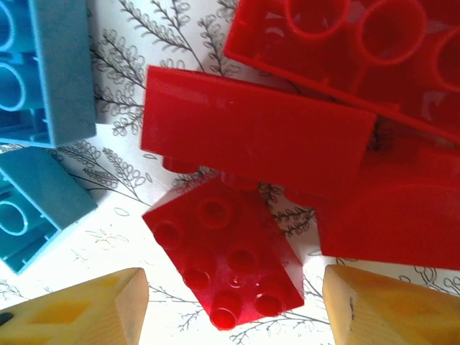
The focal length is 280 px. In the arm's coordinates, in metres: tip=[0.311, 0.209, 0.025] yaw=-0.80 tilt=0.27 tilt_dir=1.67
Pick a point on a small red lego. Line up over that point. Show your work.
Small red lego: pixel (253, 132)
Where the gripper would land: (235, 279)
Offset right in the picture ≈ 0.009 m
Offset up in the picture ≈ 0.051 m
Picture right, in the arm's axes = (cos(yaw), sin(yaw)) = (cos(-0.80), sin(-0.80)) = (0.697, -0.717)
Picture up, in the arm's axes = (-sin(yaw), cos(yaw)) = (0.717, 0.697)
Move = offset right × picture right + offset up × picture up = 0.009 × (0.697, -0.717) + 0.051 × (0.717, 0.697) = (0.043, 0.029) m
New position = tip + move = (0.311, 0.209) + (0.043, 0.029) = (0.354, 0.238) m
Length of the move = √(0.043² + 0.029²) = 0.052 m
Lined up before moving (within 0.02 m)? 0.052 ≥ 0.02, so no
